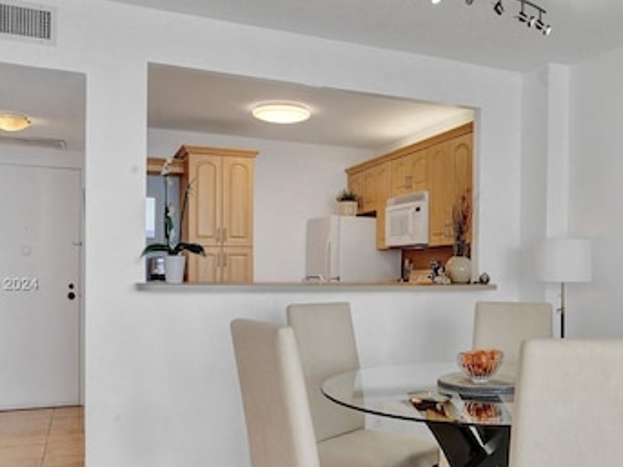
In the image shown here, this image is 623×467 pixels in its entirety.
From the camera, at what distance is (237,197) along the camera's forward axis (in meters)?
6.08

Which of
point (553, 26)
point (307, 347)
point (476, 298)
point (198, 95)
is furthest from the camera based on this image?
point (198, 95)

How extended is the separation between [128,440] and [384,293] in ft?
5.38

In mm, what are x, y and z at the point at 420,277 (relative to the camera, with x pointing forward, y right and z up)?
(6183, 1028, -411)

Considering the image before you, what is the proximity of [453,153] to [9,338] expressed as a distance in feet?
12.6

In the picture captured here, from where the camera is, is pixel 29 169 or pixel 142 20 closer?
pixel 142 20

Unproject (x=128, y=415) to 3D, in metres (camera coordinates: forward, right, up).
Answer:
(3.51, -0.93, -0.94)

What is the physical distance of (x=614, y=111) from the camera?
3.82 meters

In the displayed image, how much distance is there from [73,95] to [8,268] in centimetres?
231

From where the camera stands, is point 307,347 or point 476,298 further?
point 476,298

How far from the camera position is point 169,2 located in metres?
3.52

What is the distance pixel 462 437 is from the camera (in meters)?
2.20

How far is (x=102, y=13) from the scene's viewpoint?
354cm

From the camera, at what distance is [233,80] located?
4.33m

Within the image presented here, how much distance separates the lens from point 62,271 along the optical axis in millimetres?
5862

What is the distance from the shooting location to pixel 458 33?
3744 millimetres

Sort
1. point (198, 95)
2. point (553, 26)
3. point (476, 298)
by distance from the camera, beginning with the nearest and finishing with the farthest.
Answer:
point (553, 26) < point (476, 298) < point (198, 95)

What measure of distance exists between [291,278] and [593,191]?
3.38 m

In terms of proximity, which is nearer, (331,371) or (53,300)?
(331,371)

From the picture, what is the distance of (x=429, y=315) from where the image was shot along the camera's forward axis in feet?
13.6

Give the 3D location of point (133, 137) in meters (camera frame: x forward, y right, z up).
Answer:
(3.55, -0.88, 0.47)

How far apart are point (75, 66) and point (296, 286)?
1552 mm

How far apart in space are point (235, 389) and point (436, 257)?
285 cm
